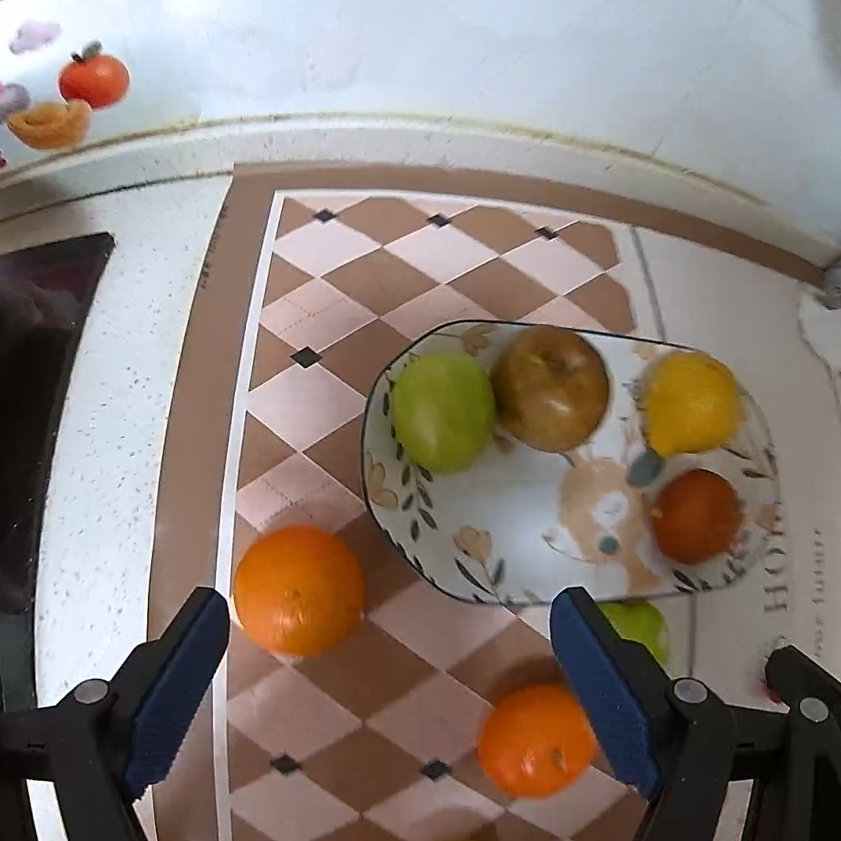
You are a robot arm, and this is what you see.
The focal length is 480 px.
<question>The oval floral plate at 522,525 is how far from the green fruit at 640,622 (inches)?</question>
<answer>about 3 inches</answer>
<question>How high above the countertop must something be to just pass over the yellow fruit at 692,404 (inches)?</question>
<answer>about 3 inches</answer>
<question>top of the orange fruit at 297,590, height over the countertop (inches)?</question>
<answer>about 2 inches</answer>
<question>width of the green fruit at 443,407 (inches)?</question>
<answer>about 2 inches</answer>
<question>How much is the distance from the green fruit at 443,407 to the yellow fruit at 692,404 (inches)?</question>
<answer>about 6 inches</answer>
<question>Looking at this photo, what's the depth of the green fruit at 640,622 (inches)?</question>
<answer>about 8 inches</answer>
